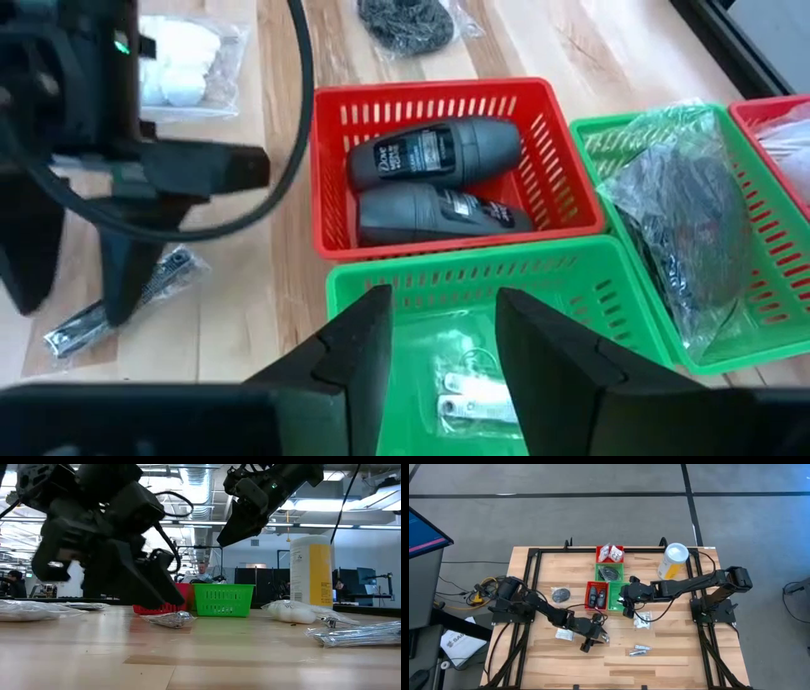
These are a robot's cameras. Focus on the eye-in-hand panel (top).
**Question:** In this picture, how far from the camera is pixel (784, 290)?
A: 5.3 inches
B: 3.0 inches
C: 9.4 inches
**Answer:** C: 9.4 inches

**Question:** In this picture, how far from the camera is pixel (27, 50)?
A: 13.3 inches
B: 6.2 inches
**Answer:** B: 6.2 inches

**Question:** In this picture, how far from the camera is the green tray @ (468, 298)?
A: 5.2 inches
B: 16.9 inches
C: 9.4 inches
**Answer:** C: 9.4 inches

**Question:** In this picture, how far from the camera is pixel (617, 280)?
A: 16.6 inches
B: 8.3 inches
**Answer:** B: 8.3 inches

**Question:** In this picture, how far from the camera is pixel (475, 221)?
A: 22.7 inches
B: 35.6 inches
C: 9.2 inches
D: 14.5 inches
**Answer:** C: 9.2 inches

**Question:** In this picture, how far from the camera is pixel (112, 78)?
A: 11.1 inches
B: 7.0 inches
C: 4.4 inches
**Answer:** B: 7.0 inches

**Question:** What is the direct line distance between pixel (617, 280) and the green tray @ (468, 298)?
A: 5.7 inches
B: 3.1 inches
C: 10.4 inches
D: 1.7 inches
**Answer:** B: 3.1 inches

**Question:** Pixel (222, 360): less than 5 inches from camera?
A: No
B: Yes
**Answer:** A: No

